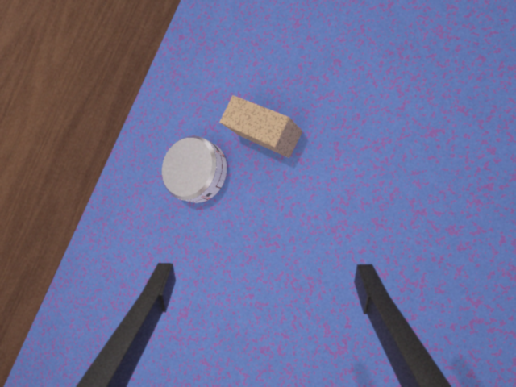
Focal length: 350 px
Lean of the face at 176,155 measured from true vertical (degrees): 90
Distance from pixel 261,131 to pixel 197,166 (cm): 10
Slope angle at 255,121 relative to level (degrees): 0
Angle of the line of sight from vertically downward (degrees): 26
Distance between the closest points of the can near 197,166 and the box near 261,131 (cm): 3
